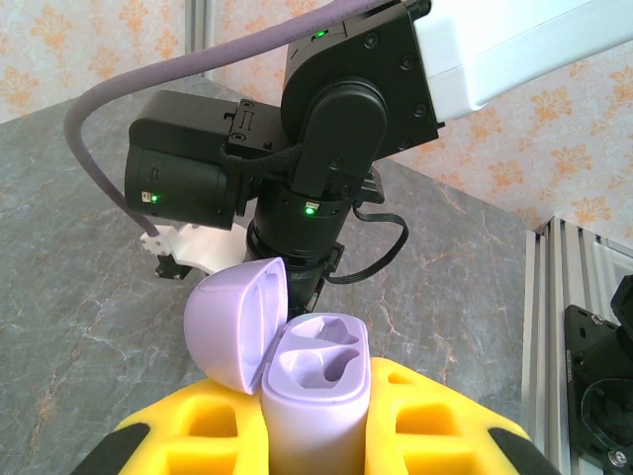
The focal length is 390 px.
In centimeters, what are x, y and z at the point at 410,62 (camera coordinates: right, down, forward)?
(4.0, -7.1, 15.7)

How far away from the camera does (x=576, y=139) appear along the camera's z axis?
0.58 m

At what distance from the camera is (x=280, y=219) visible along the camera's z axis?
22.3 cm

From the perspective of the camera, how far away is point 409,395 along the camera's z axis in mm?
71

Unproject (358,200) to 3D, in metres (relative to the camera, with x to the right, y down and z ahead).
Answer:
(0.027, -0.022, 0.222)

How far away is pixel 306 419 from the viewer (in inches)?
2.56

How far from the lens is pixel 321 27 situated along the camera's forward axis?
0.14 m

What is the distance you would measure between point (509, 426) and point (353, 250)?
42.3cm

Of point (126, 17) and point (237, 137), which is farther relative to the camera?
point (126, 17)

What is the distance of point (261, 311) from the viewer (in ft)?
0.27

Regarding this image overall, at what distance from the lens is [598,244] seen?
0.62 m

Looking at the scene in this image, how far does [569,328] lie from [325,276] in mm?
359

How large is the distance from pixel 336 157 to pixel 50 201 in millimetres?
395

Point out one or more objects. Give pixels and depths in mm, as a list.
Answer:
- case [315, 397]: 66 mm

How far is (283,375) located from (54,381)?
1.027 ft

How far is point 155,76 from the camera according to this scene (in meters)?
0.15

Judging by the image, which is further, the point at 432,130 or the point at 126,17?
the point at 126,17
